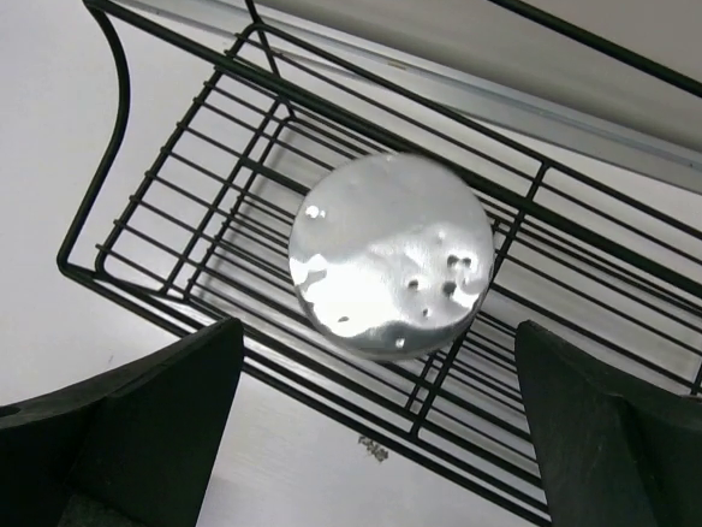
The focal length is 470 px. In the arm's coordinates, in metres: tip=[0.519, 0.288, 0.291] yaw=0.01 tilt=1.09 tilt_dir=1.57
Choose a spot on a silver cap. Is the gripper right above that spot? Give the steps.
Silver cap: pixel (391, 255)
Spot straight below the gripper: (376, 330)
Gap right in the image ≈ 0.005 m
Gap up in the image ≈ 0.018 m
Image right, in the arm's axes = (cos(yaw), sin(yaw)) = (cos(0.01), sin(0.01)) = (1.000, 0.010)
Image up, in the arm's axes = (-sin(yaw), cos(yaw)) = (-0.010, 1.000)
Move = gap right × image right + gap up × image up = 0.005 × (1.000, 0.010) + 0.018 × (-0.010, 1.000) = (0.005, 0.018) m
Goal = tip + move = (0.519, 0.288) + (0.005, 0.018) = (0.524, 0.306) m
Length of the move = √(0.005² + 0.018²) = 0.019 m
Lined up (within 0.02 m)? 0.019 < 0.02, so yes
